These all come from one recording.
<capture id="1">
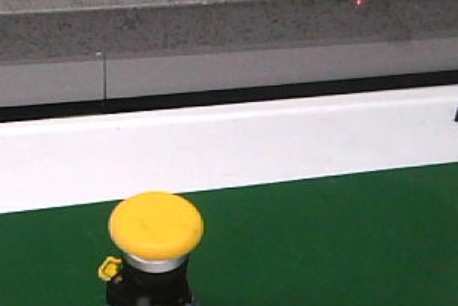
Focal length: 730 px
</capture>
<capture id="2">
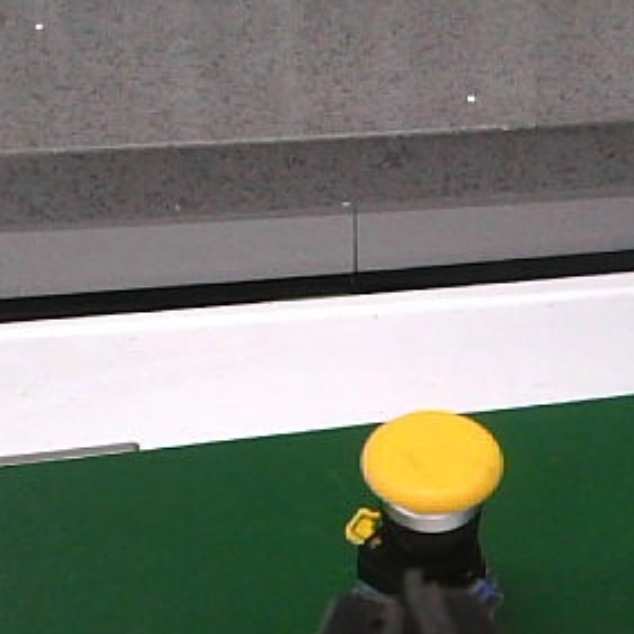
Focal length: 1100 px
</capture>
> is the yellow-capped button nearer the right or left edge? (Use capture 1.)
left
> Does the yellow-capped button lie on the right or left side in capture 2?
right
